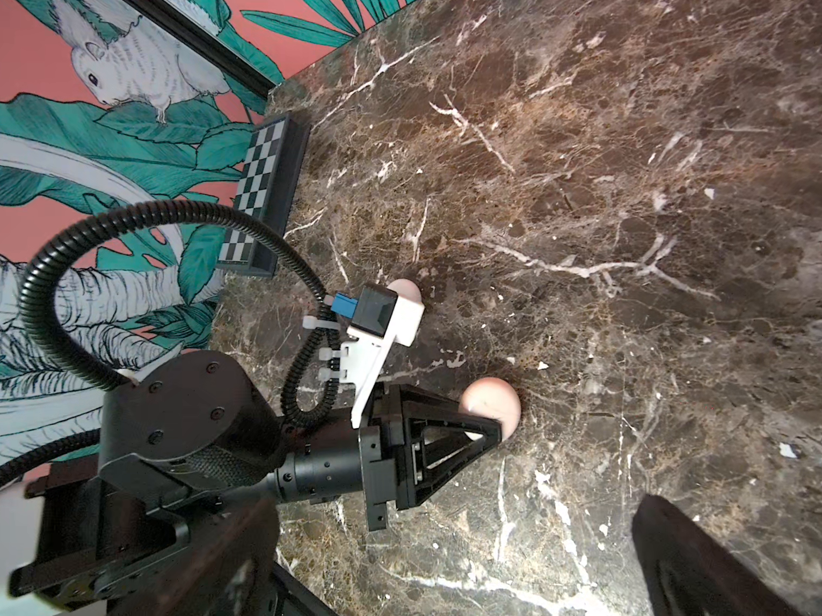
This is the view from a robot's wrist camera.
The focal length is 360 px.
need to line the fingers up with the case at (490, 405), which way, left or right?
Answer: Right.
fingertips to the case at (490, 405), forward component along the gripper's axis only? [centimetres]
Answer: 15.4 cm.
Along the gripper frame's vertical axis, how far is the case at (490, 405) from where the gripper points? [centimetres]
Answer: Down: 9.8 cm.
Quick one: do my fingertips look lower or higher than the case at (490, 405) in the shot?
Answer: Lower.
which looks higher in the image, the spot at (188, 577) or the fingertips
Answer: The fingertips.
